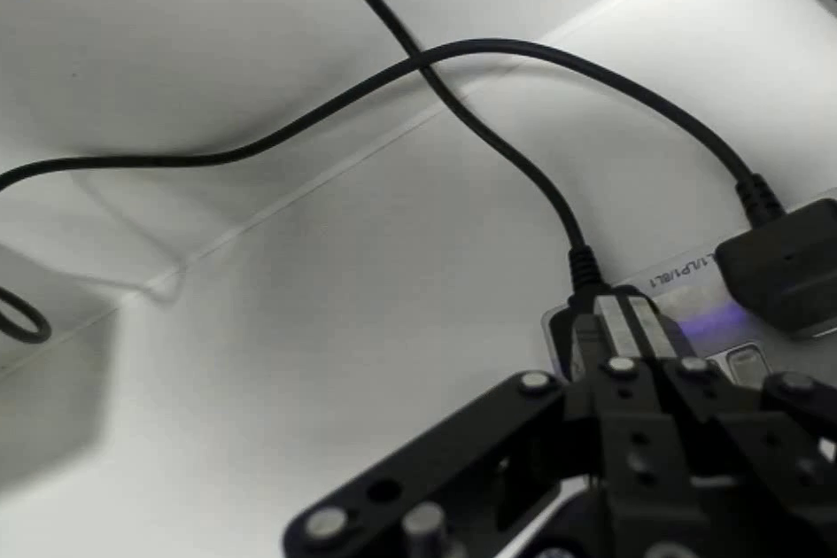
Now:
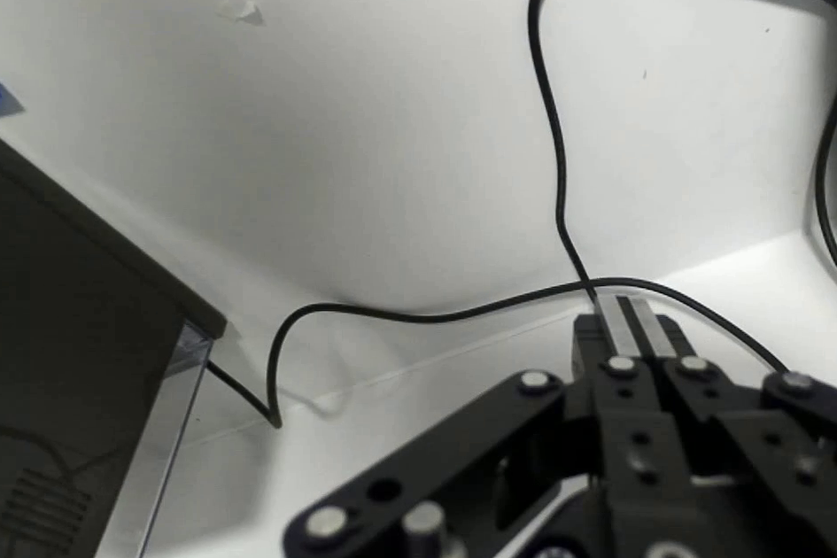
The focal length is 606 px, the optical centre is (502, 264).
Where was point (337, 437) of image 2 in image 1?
[179, 329]
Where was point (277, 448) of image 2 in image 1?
[117, 351]
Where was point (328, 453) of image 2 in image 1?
[167, 349]
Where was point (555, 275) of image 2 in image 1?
[378, 56]
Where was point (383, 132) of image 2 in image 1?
out of view
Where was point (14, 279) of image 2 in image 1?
out of view
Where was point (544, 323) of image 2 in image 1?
[401, 133]
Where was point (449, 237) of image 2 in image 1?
[184, 19]
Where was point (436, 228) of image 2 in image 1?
[150, 5]
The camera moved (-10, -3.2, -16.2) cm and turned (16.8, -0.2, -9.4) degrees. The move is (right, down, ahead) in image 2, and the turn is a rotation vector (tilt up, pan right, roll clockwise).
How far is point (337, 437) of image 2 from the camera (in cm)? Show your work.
In image 1: (179, 329)
Lens distortion: small
Corrected for the turn = (179, 329) rotated by (-16.8, 0.2, 9.4) degrees = (139, 460)
Disparity in x = 139 - 337 = -198 px
Pixels from centre = 139 - 502 = -363 px
Depth = (focal length * move right - pixels from centre * move ahead) / disparity = (606 * (-10) - (-363) * (-16.2)) / (-198) = (-6060 - 5880.6) / (-198) = -11940.6 / (-198) = 60.3 cm
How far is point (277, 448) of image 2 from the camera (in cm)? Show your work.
In image 1: (117, 351)
Lens distortion: small
Corrected for the turn = (117, 351) rotated by (-16.8, 0.2, 9.4) degrees = (67, 473)
Disparity in x = 67 - 277 = -210 px
Pixels from centre = 67 - 502 = -435 px
Depth = (focal length * move right - pixels from centre * move ahead) / disparity = (606 * (-10) - (-435) * (-16.2)) / (-210) = (-6060 - 7047) / (-210) = -13107 / (-210) = 62.4 cm
